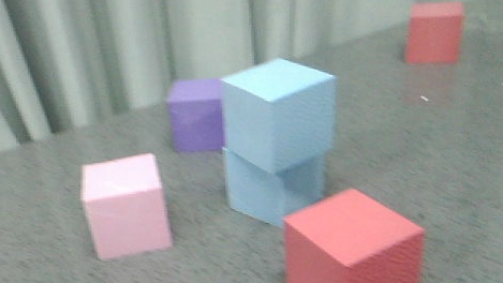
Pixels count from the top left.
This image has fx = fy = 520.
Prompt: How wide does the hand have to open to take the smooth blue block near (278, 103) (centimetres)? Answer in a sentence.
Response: Side to side, the width of the smooth blue block near (278, 103) is about 8.2 centimetres.

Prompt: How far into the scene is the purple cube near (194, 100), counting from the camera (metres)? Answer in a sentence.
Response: Looking through the camera, the purple cube near (194, 100) is about 0.542 metres away.

